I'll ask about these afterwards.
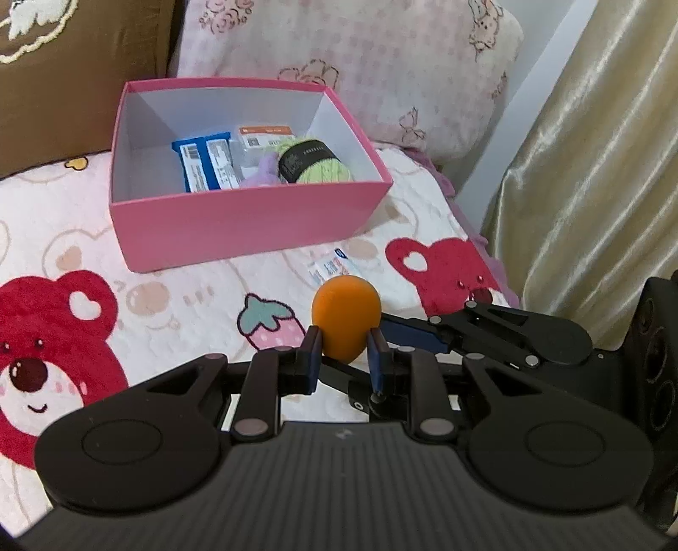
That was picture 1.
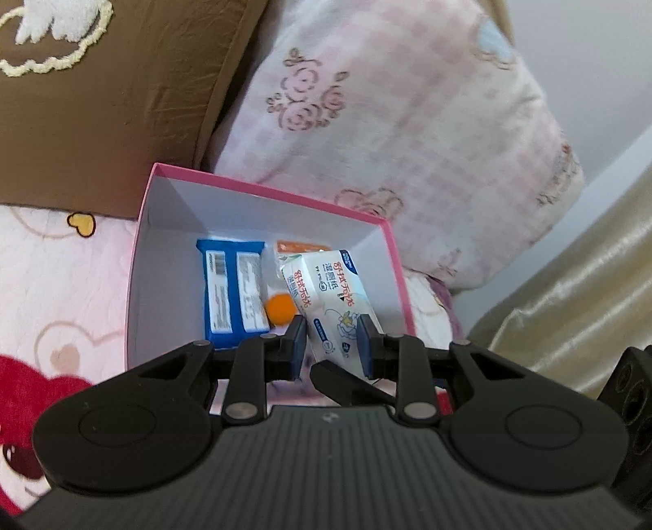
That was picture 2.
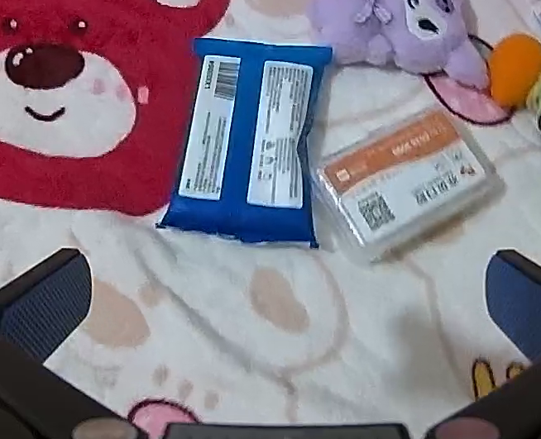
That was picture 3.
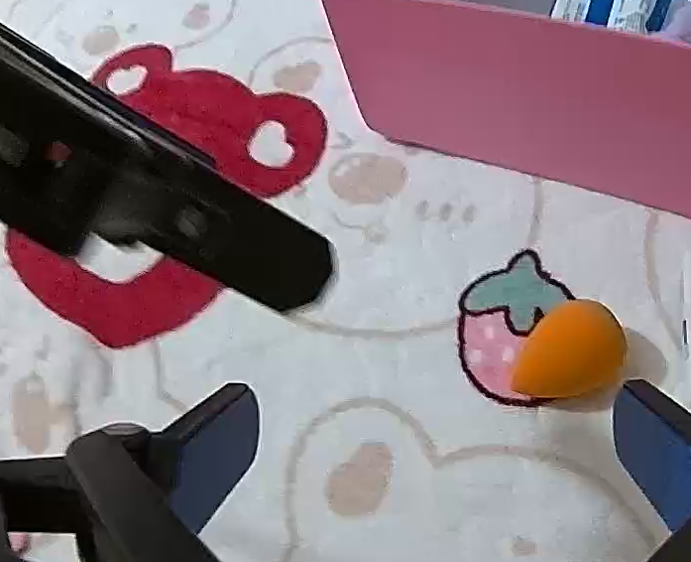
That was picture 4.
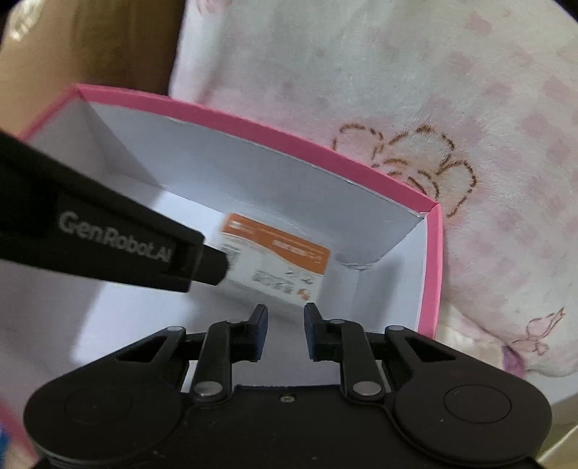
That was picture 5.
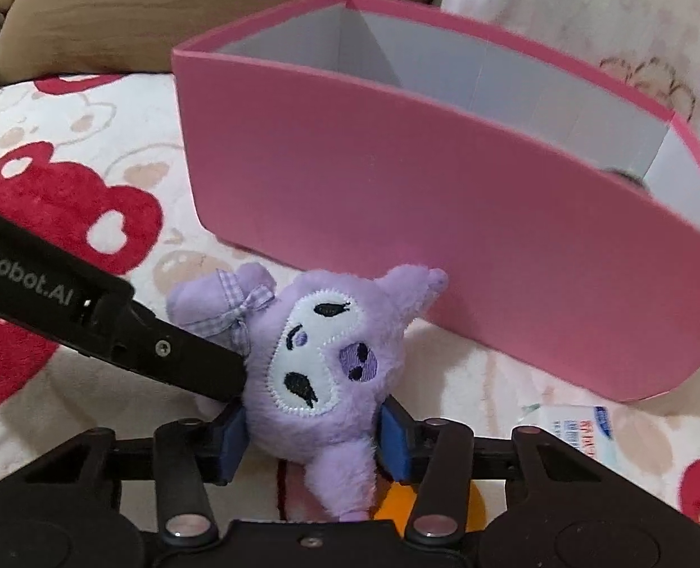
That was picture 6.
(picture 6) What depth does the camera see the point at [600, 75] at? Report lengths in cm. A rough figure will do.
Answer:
25 centimeters
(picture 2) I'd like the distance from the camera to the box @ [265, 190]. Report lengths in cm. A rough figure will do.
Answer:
30 centimeters
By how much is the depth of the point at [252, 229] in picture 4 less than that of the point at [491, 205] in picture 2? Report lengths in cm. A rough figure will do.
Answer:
28 centimeters
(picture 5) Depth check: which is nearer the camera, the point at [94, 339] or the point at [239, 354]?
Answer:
the point at [239, 354]
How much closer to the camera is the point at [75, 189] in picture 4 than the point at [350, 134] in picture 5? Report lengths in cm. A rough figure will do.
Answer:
4 centimeters
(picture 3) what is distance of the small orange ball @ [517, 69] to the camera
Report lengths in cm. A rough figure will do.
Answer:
35 centimeters
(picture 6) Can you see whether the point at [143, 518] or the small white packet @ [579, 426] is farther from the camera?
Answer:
the small white packet @ [579, 426]
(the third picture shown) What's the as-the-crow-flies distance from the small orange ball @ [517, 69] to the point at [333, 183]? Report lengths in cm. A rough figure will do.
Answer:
14 centimeters
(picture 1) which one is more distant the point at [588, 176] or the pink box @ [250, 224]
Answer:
the point at [588, 176]
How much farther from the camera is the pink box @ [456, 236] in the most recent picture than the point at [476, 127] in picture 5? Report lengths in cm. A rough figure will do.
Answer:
6 centimeters
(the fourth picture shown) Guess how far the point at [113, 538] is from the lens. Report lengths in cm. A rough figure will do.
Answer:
7 centimeters
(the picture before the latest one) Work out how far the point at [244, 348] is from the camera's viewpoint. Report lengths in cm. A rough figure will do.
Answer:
9 centimeters
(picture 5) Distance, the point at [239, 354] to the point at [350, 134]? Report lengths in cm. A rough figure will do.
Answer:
13 centimeters
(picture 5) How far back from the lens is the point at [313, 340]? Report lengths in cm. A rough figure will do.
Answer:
10 centimeters
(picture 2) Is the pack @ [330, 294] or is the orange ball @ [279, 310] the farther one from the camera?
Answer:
the orange ball
